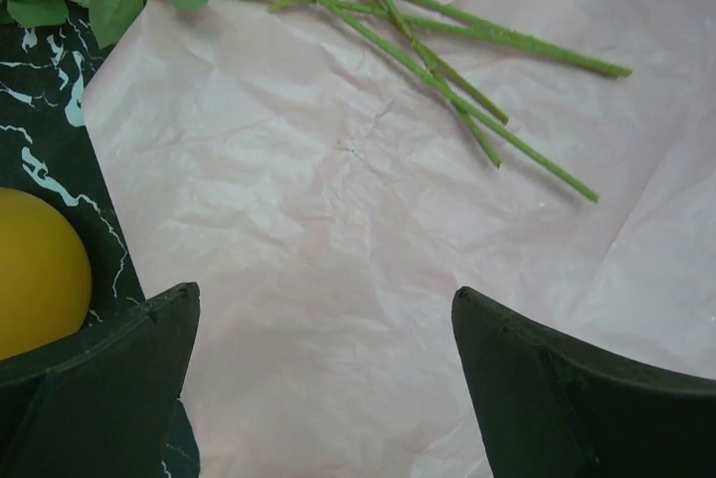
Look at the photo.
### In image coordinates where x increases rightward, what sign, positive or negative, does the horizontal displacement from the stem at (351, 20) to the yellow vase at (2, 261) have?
negative

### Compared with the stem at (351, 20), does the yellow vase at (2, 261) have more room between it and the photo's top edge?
yes

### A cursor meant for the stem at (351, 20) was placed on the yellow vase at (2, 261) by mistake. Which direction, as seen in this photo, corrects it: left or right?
right

